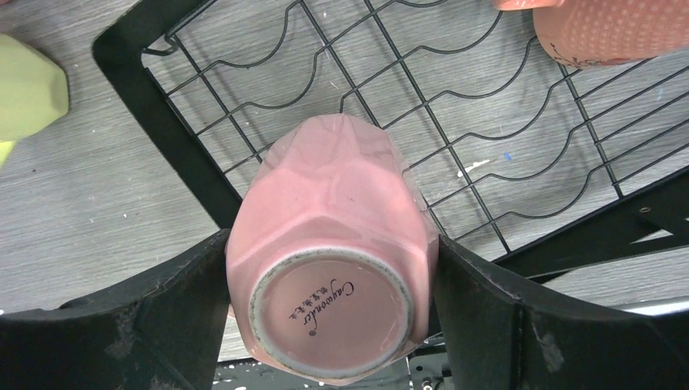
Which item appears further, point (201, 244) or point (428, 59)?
point (428, 59)

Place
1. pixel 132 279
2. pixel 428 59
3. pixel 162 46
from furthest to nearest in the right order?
1. pixel 162 46
2. pixel 428 59
3. pixel 132 279

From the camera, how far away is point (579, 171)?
0.856 ft

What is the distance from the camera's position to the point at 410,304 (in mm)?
98

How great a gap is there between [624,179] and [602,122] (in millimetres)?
47

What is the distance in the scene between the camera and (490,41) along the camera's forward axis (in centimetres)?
24.1

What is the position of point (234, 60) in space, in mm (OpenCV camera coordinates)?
(-80, -104, 263)

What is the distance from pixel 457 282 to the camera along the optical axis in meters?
0.114

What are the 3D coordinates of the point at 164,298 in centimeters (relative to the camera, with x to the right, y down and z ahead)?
(-4.3, 2.4, 8.6)

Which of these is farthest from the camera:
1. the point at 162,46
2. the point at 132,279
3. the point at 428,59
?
the point at 162,46

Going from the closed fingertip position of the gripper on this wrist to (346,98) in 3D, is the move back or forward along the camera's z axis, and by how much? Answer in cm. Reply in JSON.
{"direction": "forward", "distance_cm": 11.0}

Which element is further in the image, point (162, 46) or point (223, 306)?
point (162, 46)

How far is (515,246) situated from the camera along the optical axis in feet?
0.919

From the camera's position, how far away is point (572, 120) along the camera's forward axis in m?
0.252

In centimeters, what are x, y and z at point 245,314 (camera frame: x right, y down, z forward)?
(-2.8, 3.3, 10.2)

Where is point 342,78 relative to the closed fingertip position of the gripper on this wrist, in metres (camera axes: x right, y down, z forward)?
(0.005, -0.106, 0.107)

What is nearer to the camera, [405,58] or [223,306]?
[223,306]

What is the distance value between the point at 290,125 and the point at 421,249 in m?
0.192

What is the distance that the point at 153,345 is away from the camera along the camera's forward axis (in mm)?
81

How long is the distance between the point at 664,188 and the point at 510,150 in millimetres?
107

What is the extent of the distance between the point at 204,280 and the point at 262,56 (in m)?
0.201

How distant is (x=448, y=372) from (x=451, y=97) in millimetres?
256

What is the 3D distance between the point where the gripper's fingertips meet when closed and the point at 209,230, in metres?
0.207

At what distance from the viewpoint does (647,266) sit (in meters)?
0.297

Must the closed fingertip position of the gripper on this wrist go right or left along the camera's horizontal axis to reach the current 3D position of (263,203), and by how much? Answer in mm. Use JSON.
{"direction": "left", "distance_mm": 21}

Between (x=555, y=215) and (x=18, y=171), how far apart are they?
0.464 metres

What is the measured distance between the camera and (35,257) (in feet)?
1.126
